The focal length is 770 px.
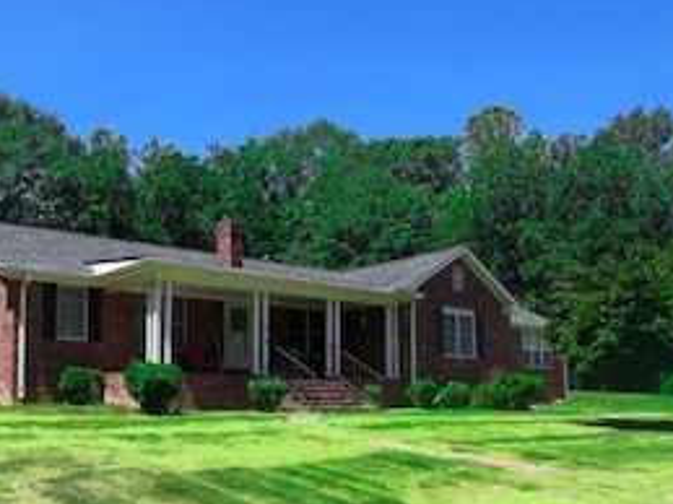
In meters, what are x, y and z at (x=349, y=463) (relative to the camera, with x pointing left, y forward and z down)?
(-0.13, 9.50, 2.62)

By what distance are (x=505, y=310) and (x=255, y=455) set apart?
1991 centimetres

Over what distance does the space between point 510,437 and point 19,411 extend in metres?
9.30

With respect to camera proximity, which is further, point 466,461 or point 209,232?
point 209,232

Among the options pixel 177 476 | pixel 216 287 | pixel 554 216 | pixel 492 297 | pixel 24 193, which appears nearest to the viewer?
pixel 177 476

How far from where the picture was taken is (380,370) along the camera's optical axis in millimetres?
24540

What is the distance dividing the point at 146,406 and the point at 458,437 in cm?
655

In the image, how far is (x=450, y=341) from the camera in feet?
86.0

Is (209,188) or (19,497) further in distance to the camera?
(209,188)

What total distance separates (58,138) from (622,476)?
40.5m

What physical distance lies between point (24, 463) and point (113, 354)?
1141cm

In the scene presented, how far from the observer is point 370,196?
5082cm

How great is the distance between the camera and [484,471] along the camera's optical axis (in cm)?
962

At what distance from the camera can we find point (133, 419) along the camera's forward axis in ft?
45.4

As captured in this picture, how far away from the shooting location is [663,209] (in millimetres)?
50742

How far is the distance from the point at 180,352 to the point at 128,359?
1.81m

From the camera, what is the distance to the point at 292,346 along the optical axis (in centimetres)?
2376

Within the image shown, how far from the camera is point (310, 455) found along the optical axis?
9959 millimetres

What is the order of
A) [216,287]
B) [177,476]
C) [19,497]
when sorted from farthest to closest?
[216,287], [177,476], [19,497]

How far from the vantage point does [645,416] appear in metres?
22.4

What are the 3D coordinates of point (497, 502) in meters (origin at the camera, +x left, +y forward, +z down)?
(-1.51, 7.83, 2.47)

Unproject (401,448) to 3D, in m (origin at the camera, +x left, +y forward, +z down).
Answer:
(-0.88, 11.34, 2.85)

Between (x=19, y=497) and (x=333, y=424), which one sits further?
(x=333, y=424)
